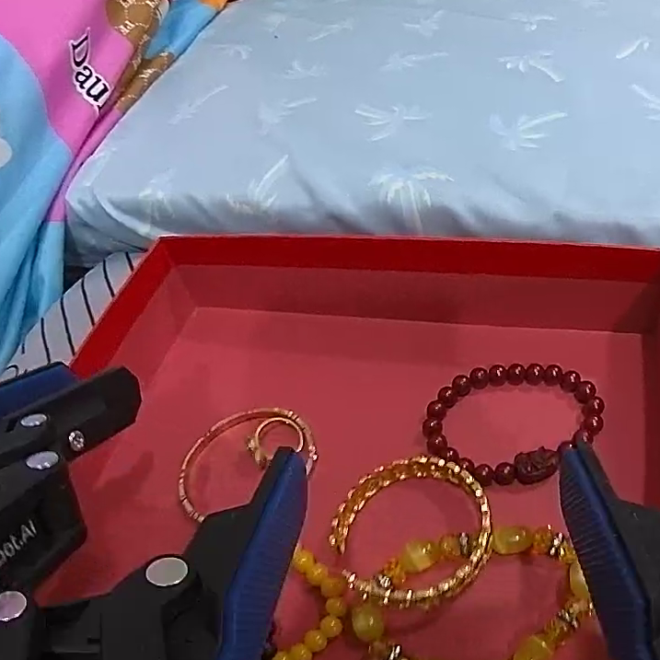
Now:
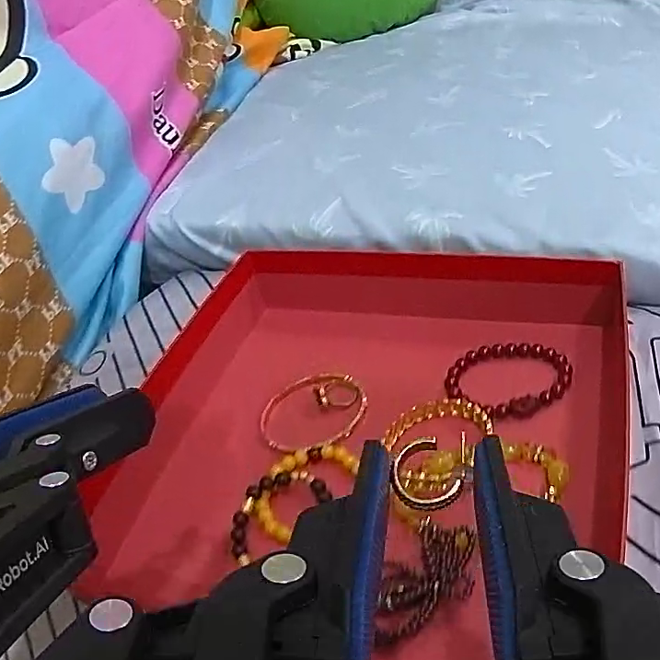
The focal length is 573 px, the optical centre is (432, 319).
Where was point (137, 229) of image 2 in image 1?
[56, 207]
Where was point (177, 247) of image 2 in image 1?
[101, 226]
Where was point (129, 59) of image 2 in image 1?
[42, 5]
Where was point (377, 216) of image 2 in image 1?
[332, 179]
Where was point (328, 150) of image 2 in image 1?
[280, 93]
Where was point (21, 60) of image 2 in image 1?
out of view
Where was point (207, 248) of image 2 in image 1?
[133, 226]
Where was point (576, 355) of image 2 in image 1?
[608, 381]
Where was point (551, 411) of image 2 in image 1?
hidden
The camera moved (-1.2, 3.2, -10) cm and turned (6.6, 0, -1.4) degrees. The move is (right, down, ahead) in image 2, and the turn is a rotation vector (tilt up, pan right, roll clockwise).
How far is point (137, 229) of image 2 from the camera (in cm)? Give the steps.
Match in image 1: (56, 207)
Lens distortion: too large to triangulate
Depth: about 45.5 cm
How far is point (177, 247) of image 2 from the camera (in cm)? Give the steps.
Match in image 1: (101, 226)
Lens distortion: too large to triangulate
Depth: about 45.4 cm
